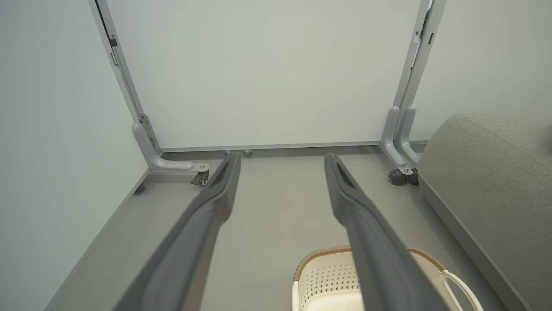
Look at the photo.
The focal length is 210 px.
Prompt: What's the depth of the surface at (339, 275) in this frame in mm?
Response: 461mm

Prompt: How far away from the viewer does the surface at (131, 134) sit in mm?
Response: 667mm

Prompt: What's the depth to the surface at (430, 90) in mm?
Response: 792mm

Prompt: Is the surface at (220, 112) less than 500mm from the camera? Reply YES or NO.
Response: NO

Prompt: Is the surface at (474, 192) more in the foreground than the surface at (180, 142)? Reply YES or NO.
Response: YES

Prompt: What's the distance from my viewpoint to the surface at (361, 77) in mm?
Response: 754mm

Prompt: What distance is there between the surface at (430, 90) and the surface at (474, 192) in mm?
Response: 469mm

